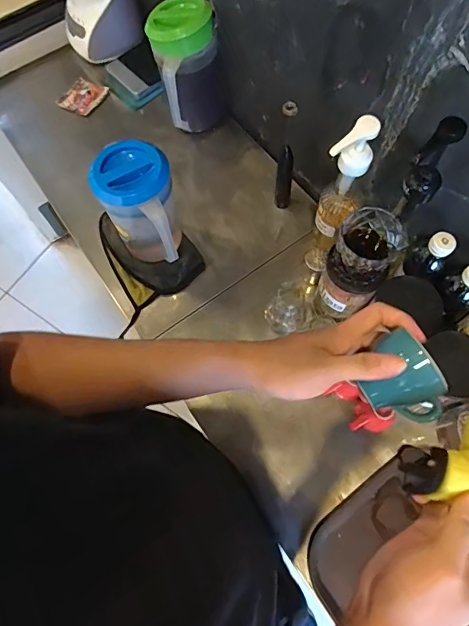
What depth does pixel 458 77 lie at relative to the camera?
475 millimetres

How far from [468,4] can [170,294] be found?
61.5 centimetres

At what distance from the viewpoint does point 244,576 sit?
338 mm

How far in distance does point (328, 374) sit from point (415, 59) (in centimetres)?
40.5

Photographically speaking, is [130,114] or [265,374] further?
[130,114]

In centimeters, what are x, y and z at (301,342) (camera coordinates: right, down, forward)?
(5.7, 2.5, 37.0)

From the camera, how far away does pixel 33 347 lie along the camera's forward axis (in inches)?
15.11

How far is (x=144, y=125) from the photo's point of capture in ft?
3.342

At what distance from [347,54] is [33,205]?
1546mm

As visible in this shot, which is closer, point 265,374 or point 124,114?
point 265,374

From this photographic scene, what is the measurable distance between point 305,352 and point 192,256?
520 millimetres

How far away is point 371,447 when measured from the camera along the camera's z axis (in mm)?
723

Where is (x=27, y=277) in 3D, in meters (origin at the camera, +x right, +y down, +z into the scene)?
(-0.824, -0.145, 1.695)

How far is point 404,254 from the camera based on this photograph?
26.69 inches

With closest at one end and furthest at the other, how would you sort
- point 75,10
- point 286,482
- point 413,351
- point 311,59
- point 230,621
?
point 230,621 → point 413,351 → point 311,59 → point 286,482 → point 75,10

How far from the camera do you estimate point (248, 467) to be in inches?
29.30

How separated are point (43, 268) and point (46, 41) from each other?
2.803 ft

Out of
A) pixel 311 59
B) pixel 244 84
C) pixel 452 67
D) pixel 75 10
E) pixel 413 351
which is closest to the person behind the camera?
pixel 413 351

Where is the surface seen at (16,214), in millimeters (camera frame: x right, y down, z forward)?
(-921, -418, 1778)

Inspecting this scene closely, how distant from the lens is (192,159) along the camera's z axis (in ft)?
3.254

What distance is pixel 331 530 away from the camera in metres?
0.699

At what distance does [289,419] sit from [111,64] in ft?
2.945

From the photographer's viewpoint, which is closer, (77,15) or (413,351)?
(413,351)
